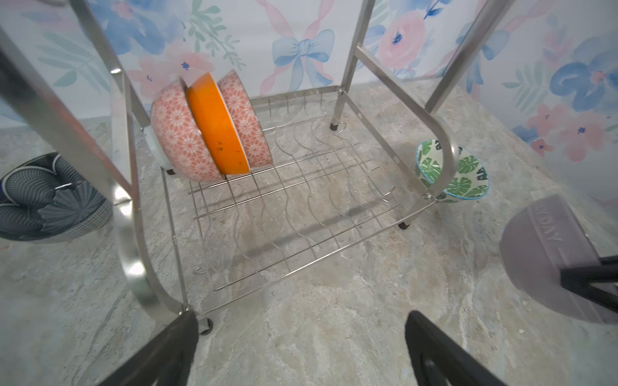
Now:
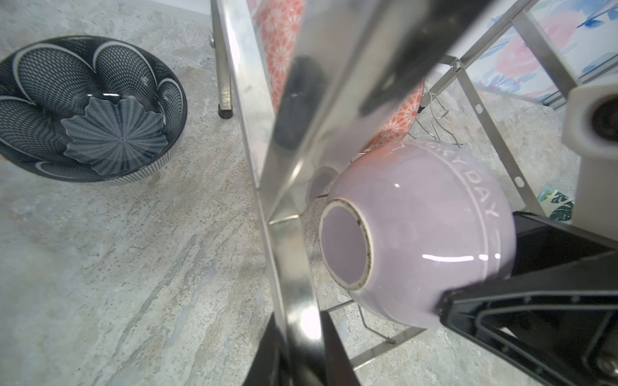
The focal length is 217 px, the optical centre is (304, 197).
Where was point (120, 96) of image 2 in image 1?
[74, 183]
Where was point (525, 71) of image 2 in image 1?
[409, 59]
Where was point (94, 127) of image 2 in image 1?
[61, 208]
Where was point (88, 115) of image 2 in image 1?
[56, 202]
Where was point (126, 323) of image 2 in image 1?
[95, 330]
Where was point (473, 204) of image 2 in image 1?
moved
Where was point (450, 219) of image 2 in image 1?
moved
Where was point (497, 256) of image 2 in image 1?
moved
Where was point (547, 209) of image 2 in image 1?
[438, 155]
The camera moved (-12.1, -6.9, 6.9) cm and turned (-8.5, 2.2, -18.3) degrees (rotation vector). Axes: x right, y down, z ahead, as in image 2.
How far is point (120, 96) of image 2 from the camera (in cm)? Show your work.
Same point in image 1: (74, 183)
Lens distortion: small
Without the rotation = (74, 183) rotated by (8.5, -2.2, 18.3) degrees = (67, 69)
Disparity in x = 67 - 120 = -53 px
Pixels from centre = 67 - 304 = -237 px
Depth = (focal length * move right - pixels from centre * move ahead) / disparity = (217 * (-12.1) - (-237) * 6.9) / (-53) = (-2625.7 - (-1635.3)) / (-53) = -990.4 / (-53) = 18.7 cm
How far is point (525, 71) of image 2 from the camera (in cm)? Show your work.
Same point in image 1: (409, 59)
Lens distortion: small, but non-square pixels can throw off triangulation
Depth by eye ≈ 49.3 cm
